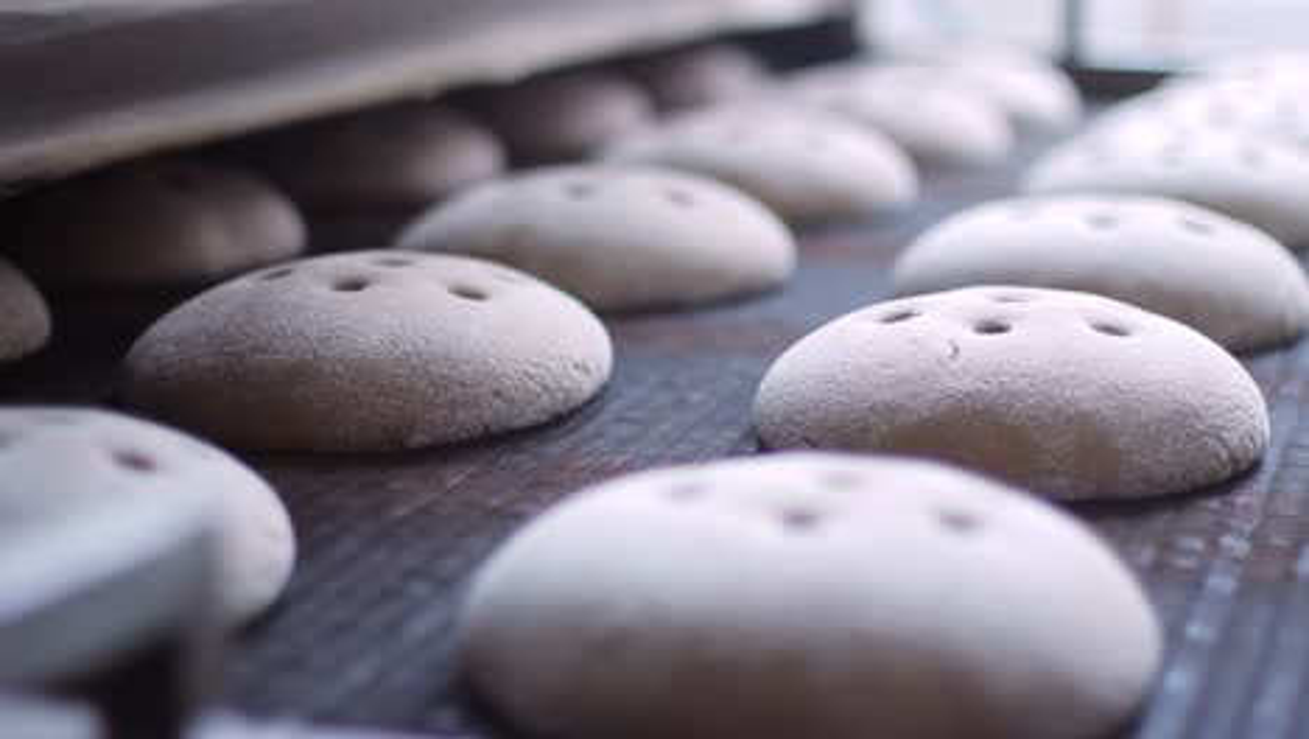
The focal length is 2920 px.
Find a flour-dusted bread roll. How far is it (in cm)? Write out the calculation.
Pixel: (1025, 390)
Edges: (773, 373), (1265, 412)
Size in the image = √((1265 − 773)² + (412 − 373)²) = 494 px
True size ≈ 21.0 cm
Distance from the camera = focal length × true size / size in the image = 2920 × 21.0 / 494 = 124.1 cm
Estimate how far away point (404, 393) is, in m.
1.31
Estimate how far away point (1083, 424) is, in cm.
122.1
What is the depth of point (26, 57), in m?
1.43
